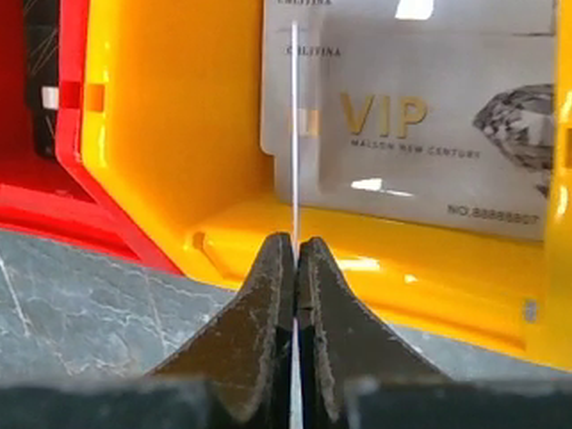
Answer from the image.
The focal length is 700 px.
which nearer the point at (266,276) vs the point at (157,171):
point at (266,276)
camera range to the point at (403,118) (inches):
7.7
range to the point at (449,251) (inches):
7.1
the point at (556,105)/the point at (56,27) farther from lens:
point at (56,27)
depth to the point at (75,413) (inches):
1.3
Distance (the point at (403,118), the point at (56,27)) (inches):
5.8
range the point at (556,105) to the point at (75,413) (inches):
4.2
